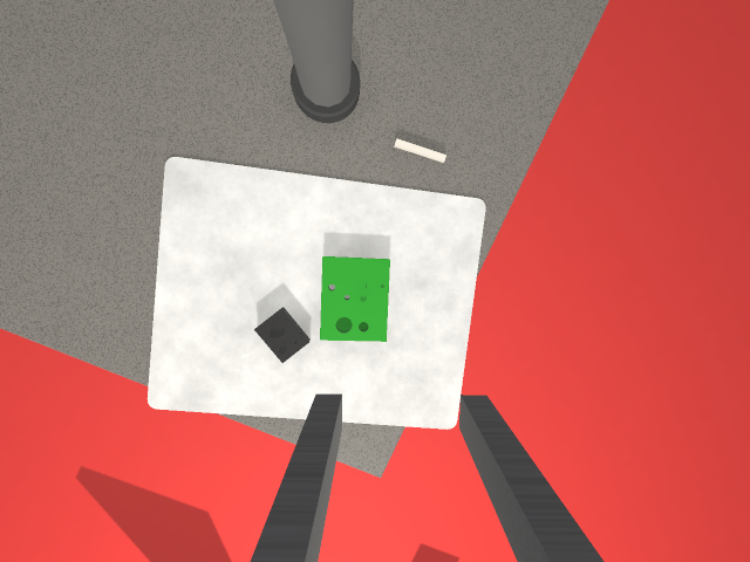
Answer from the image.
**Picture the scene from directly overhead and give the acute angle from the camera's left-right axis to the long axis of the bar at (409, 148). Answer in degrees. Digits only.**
16

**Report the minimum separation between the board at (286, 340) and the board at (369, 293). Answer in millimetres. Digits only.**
15

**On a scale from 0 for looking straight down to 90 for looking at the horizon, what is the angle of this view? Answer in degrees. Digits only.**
6

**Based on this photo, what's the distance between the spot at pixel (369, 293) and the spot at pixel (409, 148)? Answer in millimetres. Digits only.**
207

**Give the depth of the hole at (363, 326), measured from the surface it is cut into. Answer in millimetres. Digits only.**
14

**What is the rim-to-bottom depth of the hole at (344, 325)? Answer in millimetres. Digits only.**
12

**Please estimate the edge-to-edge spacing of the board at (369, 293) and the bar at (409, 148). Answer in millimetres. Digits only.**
153

